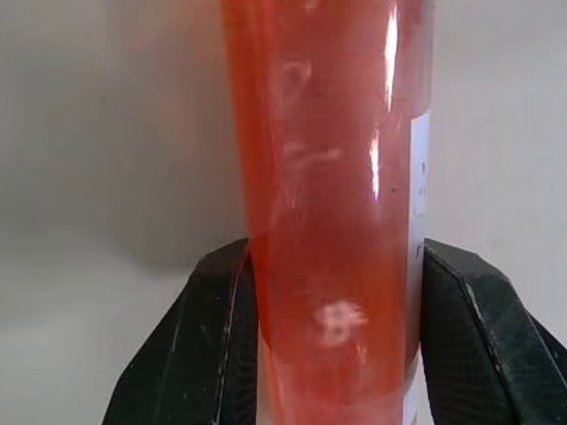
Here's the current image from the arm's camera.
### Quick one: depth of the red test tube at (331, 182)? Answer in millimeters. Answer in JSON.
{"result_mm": 80}

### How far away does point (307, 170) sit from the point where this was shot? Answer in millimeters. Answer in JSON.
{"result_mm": 80}

